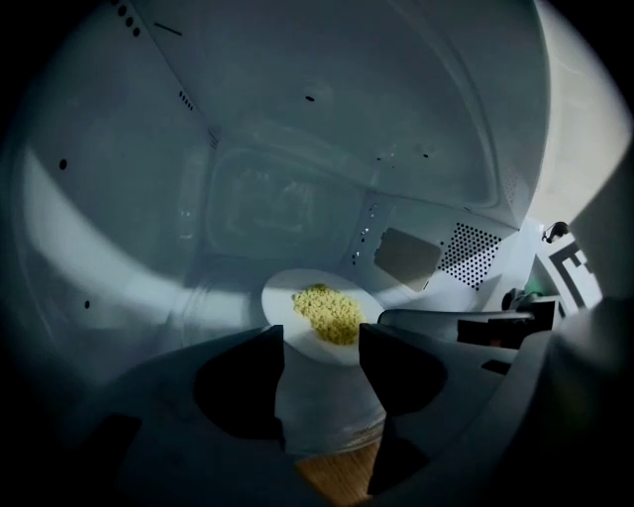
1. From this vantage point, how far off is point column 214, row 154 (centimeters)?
15.2 centimeters, roughly.
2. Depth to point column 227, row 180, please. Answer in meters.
It's 0.178 meters away.
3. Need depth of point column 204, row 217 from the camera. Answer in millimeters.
178 millimeters or so.
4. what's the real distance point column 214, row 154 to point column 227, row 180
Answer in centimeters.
Around 3.9 centimeters.
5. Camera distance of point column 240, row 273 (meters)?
That's 0.191 meters.
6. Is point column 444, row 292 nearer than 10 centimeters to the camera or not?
No
